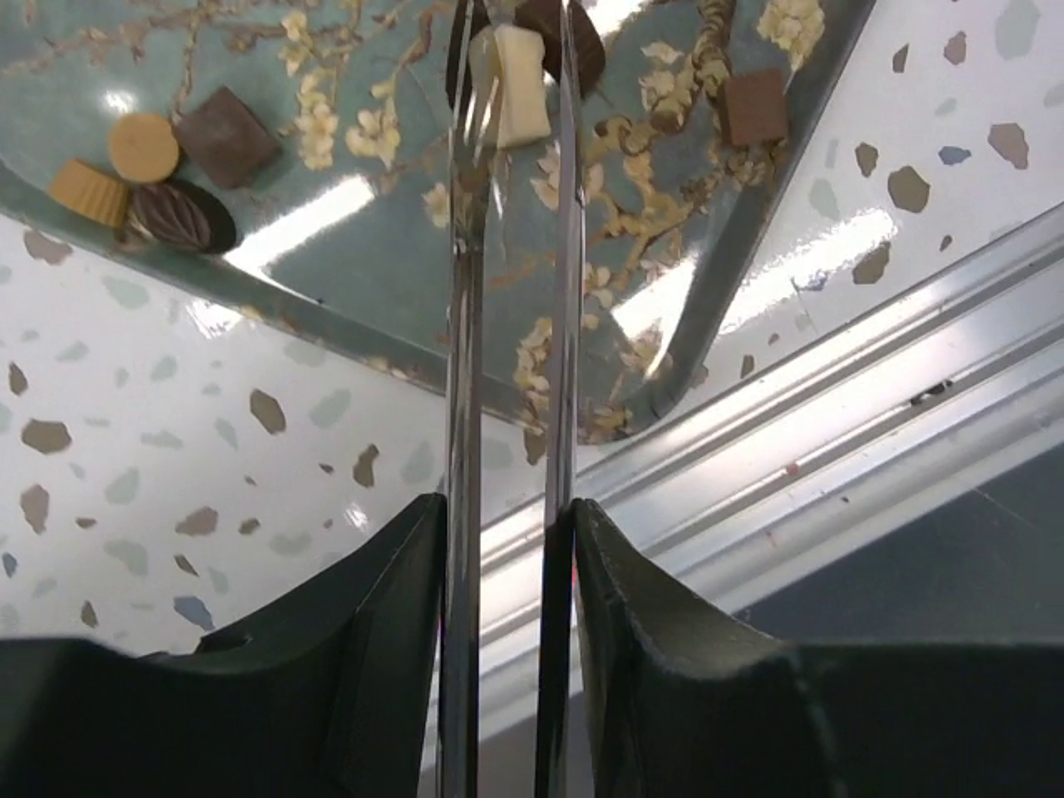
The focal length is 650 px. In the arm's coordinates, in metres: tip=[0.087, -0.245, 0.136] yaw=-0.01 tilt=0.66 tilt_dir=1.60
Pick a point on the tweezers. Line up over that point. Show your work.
Tweezers: at (474, 117)
Spot straight below the gripper: (526, 416)
Offset right in the picture ≈ -0.010 m
Offset up in the picture ≈ 0.093 m
Picture right, in the arm's axes = (cos(yaw), sin(yaw)) = (cos(-0.01), sin(-0.01)) = (1.000, -0.010)
Picture up, in the arm's axes = (-sin(yaw), cos(yaw)) = (0.010, 1.000)
Move = offset right · picture right + offset up · picture up = -0.010 · (1.000, -0.010) + 0.093 · (0.010, 1.000) = (-0.009, 0.093) m
Goal = tip + move = (0.087, -0.245) + (-0.009, 0.093) = (0.078, -0.152) m
Length of the move = √((-0.009)² + 0.093²) = 0.093 m
Already lined up (within 0.02 m)? 0.093 ≥ 0.02, so no
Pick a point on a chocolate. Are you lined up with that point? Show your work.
Chocolate: at (226, 142)
Spot straight below the gripper: (526, 416)
Offset right in the picture ≈ -0.105 m
Offset up in the picture ≈ 0.101 m
Picture right, in the arm's axes = (cos(yaw), sin(yaw)) = (cos(-0.01), sin(-0.01)) = (1.000, -0.010)
Picture up, in the arm's axes = (-sin(yaw), cos(yaw)) = (0.010, 1.000)
Move = offset right · picture right + offset up · picture up = -0.105 · (1.000, -0.010) + 0.101 · (0.010, 1.000) = (-0.104, 0.102) m
Goal = tip + move = (0.087, -0.245) + (-0.104, 0.102) = (-0.017, -0.143) m
Length of the move = √((-0.104)² + 0.102²) = 0.146 m
Lined up (within 0.02 m)? 0.146 ≥ 0.02, so no
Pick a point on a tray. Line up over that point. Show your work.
Tray: at (341, 261)
Spot straight below the gripper: (526, 416)
Offset right in the picture ≈ -0.073 m
Offset up in the picture ≈ 0.059 m
Picture right, in the arm's axes = (cos(yaw), sin(yaw)) = (cos(-0.01), sin(-0.01)) = (1.000, -0.010)
Picture up, in the arm's axes = (-sin(yaw), cos(yaw)) = (0.010, 1.000)
Move = offset right · picture right + offset up · picture up = -0.073 · (1.000, -0.010) + 0.059 · (0.010, 1.000) = (-0.072, 0.060) m
Goal = tip + move = (0.087, -0.245) + (-0.072, 0.060) = (0.015, -0.185) m
Length of the move = √((-0.072)² + 0.060²) = 0.094 m
Already lined up (within 0.02 m)? 0.094 ≥ 0.02, so no
